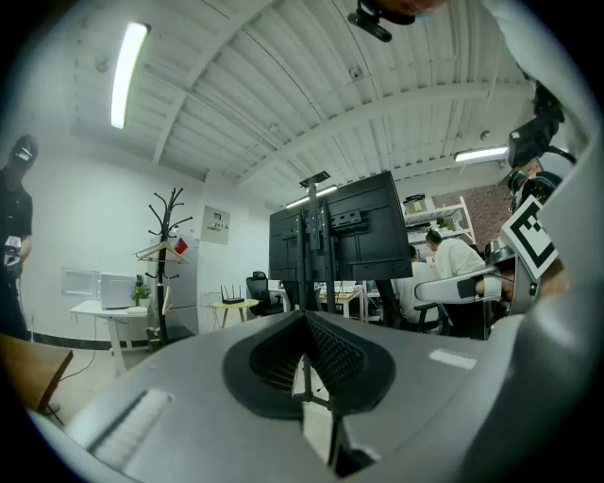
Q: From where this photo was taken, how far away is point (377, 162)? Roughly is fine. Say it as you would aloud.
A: Two hundred twenty-six centimetres.
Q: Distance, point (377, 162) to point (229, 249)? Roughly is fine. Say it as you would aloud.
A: Three hundred ten centimetres.
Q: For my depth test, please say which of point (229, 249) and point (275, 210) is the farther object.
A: Point (275, 210).
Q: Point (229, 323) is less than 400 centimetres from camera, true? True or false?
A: True.
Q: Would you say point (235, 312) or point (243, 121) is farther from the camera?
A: Point (235, 312).
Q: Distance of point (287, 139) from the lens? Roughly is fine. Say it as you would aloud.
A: One hundred eighty-three centimetres.
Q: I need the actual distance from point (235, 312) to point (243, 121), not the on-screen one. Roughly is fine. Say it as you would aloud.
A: Two hundred ninety centimetres.
